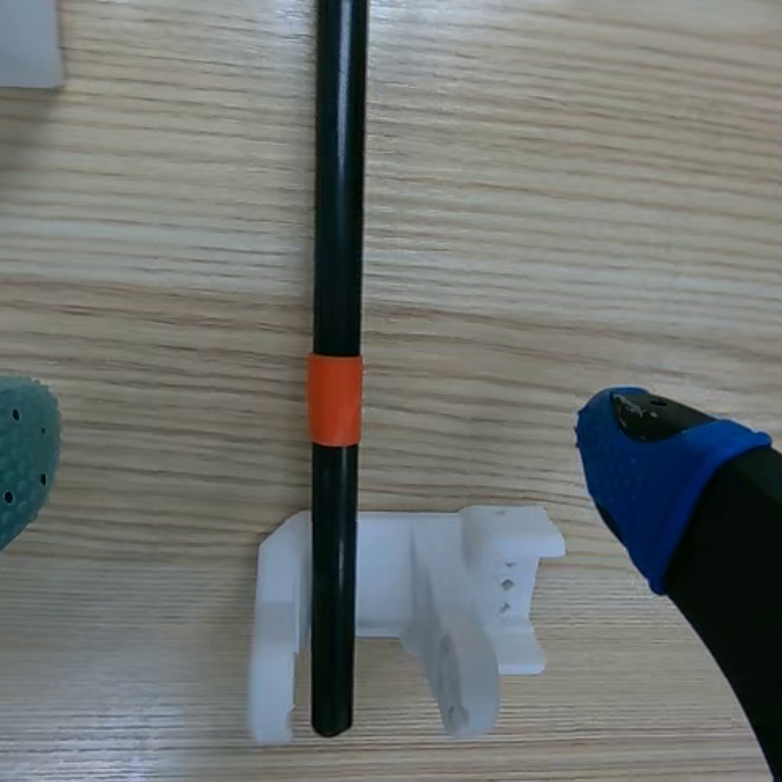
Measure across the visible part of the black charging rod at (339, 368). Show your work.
True size: about 1.3 cm
Edges: (307, 368), (360, 369)
Apparent size = sqrt((360 - 307)^2 + (369 - 368)^2) = 53 px
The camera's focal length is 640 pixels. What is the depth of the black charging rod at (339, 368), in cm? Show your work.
Distance from the camera = focal length * true size / apparent size = 640 * 1.3 / 53 = 15.7 cm
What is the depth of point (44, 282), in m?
0.166
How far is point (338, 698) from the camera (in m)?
0.173
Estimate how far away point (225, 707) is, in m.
0.211
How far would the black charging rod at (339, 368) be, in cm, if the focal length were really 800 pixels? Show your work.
Distance from the camera = focal length * true size / apparent size = 800 * 1.3 / 53 = 19.6 cm
